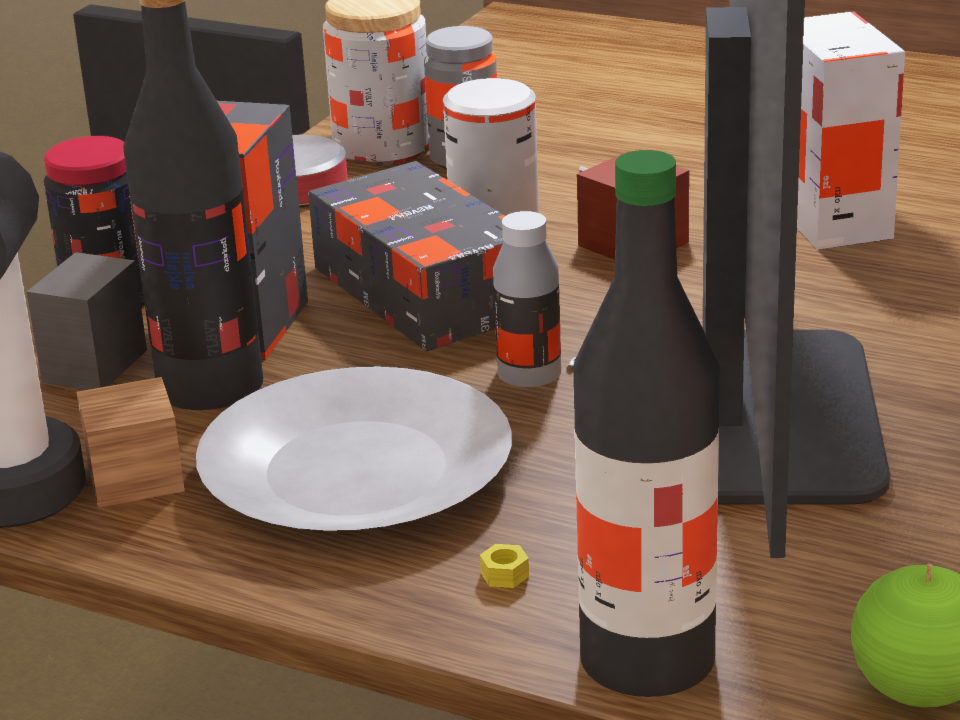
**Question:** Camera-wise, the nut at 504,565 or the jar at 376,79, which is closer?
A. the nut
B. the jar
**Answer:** A

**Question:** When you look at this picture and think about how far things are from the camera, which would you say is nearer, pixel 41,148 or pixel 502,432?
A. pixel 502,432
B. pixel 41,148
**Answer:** A

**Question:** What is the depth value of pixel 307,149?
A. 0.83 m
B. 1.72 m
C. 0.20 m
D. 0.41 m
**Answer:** B

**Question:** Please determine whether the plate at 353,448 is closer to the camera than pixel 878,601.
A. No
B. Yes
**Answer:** A

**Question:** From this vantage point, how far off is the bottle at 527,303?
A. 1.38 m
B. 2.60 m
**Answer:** A

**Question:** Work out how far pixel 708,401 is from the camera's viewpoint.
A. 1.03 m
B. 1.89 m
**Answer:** A

